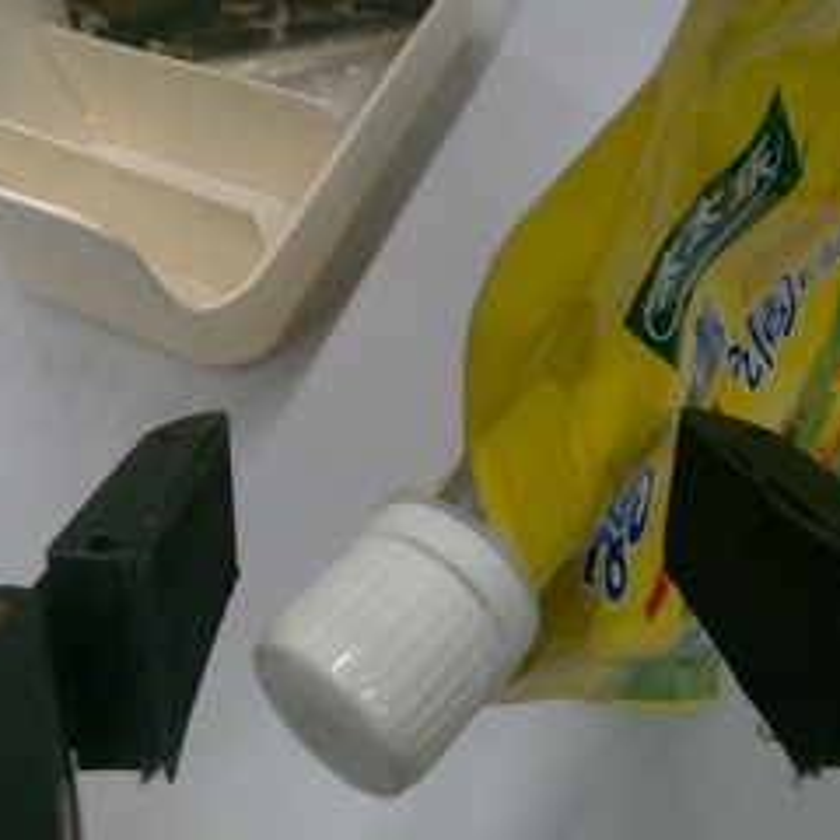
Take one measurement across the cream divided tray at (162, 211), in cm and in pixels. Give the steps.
Actual size: about 10.5 cm
Edges: (145, 50), (145, 341)
Size in the image = 341 - 50 = 291 px
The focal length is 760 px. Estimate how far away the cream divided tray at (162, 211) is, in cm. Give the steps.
Depth = focal length * actual size / size in the image = 760 * 10.5 / 291 = 27.4 cm
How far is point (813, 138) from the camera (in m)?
0.130
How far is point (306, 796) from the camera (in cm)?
21.8
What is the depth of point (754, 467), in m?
0.082
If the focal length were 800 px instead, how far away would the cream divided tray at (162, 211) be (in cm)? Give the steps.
Depth = focal length * actual size / size in the image = 800 * 10.5 / 291 = 28.9 cm
